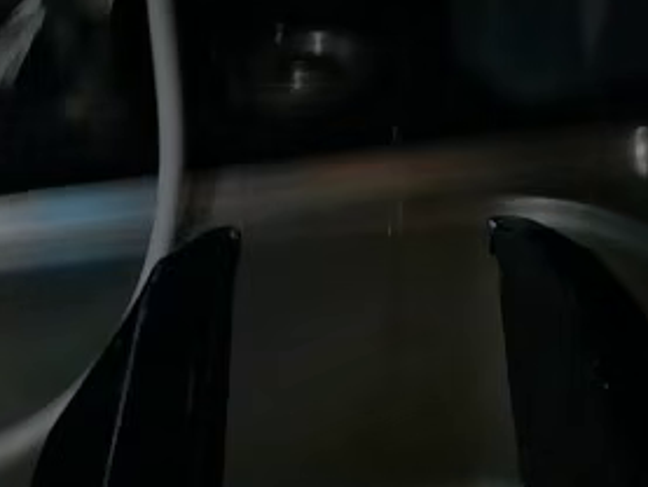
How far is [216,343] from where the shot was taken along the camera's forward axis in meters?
0.08

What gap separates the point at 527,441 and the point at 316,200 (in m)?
0.31

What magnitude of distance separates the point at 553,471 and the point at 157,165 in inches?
13.49

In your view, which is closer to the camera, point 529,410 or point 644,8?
point 529,410

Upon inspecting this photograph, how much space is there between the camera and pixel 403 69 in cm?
44.4

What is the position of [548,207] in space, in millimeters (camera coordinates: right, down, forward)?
(94, -16, 401)

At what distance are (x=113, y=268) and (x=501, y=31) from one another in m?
0.20

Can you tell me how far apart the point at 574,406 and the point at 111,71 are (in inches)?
14.48

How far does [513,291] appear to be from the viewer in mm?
107

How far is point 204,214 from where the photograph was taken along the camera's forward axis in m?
0.41

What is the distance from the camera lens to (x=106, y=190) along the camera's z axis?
1.357 ft

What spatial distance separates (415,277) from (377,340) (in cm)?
3.6

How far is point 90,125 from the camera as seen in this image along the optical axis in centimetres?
43.2

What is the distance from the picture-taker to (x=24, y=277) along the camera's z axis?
0.41m

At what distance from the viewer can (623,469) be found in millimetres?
74

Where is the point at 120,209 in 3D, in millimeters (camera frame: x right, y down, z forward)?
(-89, -15, 411)

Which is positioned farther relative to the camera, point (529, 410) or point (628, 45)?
point (628, 45)

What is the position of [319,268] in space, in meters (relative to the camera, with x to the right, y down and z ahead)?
(-0.002, 0.010, 0.416)

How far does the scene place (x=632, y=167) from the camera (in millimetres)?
408

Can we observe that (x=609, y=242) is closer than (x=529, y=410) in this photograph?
No

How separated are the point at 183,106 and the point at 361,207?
3.77 inches
